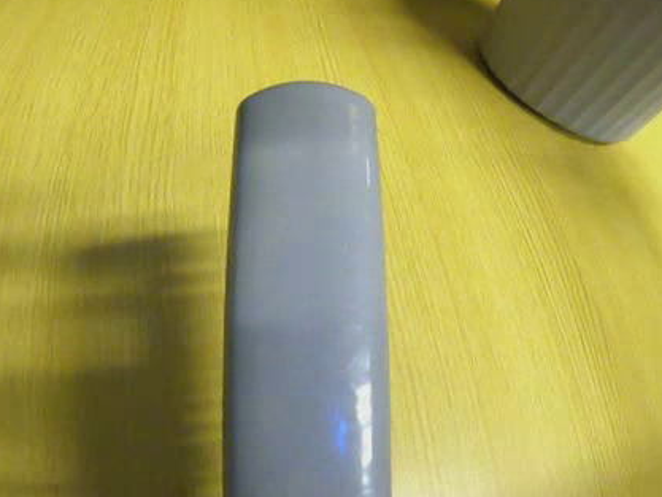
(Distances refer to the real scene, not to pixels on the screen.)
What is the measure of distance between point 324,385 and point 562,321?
147 mm

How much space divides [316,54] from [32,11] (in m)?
0.166

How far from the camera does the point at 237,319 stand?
0.101m

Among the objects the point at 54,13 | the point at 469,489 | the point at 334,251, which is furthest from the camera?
the point at 54,13

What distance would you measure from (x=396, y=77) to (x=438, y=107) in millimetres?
29

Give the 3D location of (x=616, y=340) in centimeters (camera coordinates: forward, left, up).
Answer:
(20.5, -13.3, -4.4)

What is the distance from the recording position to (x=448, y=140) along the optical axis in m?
0.240

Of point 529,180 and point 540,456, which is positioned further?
point 529,180

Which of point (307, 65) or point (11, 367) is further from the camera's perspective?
point (307, 65)

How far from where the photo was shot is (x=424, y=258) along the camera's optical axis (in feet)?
0.645

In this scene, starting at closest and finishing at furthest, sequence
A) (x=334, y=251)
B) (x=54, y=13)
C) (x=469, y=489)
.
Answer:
(x=334, y=251) < (x=469, y=489) < (x=54, y=13)

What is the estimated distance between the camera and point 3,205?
0.530 feet

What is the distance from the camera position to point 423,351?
174 millimetres

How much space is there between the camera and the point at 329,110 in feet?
0.400

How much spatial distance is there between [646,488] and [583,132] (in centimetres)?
22.6

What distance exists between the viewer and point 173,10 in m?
0.243

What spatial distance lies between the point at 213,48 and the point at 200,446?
0.203 metres

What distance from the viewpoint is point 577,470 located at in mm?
166

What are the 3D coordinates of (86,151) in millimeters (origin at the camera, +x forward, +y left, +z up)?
(182, 95, 46)

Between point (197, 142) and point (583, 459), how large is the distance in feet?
0.699

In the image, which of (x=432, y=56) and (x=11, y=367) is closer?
(x=11, y=367)

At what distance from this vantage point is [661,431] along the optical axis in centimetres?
18.7

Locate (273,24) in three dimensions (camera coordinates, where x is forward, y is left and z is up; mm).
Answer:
(253, 29, 140)
